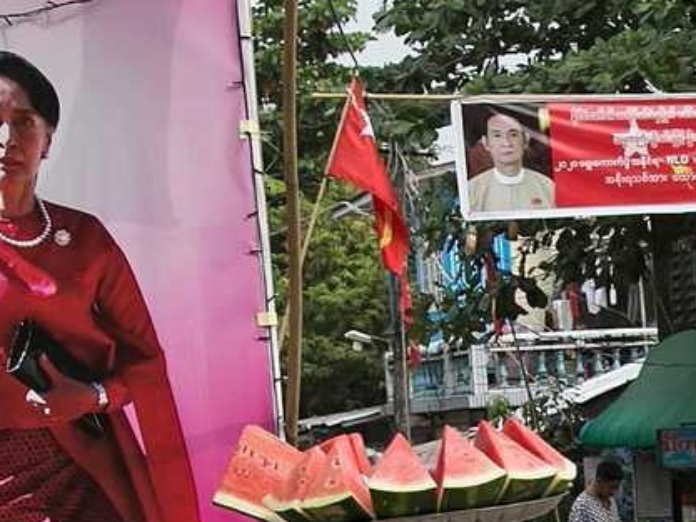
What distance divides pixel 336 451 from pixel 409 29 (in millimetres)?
12098

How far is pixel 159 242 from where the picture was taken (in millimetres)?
6331

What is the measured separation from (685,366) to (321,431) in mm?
20013

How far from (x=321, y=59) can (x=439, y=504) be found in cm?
1933

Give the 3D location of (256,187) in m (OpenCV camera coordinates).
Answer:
(-0.31, -0.25, 6.38)

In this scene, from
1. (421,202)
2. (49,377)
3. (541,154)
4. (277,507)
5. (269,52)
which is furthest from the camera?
(269,52)

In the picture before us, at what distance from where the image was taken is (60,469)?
6.16 metres

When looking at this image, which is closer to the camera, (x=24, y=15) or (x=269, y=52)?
(x=24, y=15)

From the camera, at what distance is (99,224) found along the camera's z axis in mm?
6309

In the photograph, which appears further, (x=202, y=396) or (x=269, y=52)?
(x=269, y=52)

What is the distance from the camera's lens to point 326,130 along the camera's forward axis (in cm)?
1660

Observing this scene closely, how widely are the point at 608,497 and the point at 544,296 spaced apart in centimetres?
324

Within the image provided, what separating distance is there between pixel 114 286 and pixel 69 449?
557 mm

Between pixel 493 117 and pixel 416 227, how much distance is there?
395 cm

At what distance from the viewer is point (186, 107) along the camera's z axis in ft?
20.9

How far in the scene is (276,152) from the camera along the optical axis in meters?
17.0

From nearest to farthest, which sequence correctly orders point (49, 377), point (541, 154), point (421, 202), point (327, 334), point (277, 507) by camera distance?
point (277, 507), point (49, 377), point (541, 154), point (421, 202), point (327, 334)

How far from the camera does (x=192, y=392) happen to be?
630 cm

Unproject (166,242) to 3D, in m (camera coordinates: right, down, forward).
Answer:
(-0.60, -0.06, 6.34)

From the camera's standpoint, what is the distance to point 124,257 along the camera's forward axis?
248 inches

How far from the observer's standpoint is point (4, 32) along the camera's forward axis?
20.7 ft

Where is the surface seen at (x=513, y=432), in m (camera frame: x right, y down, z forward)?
(0.35, 0.36, 4.07)

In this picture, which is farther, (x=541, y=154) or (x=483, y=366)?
(x=483, y=366)
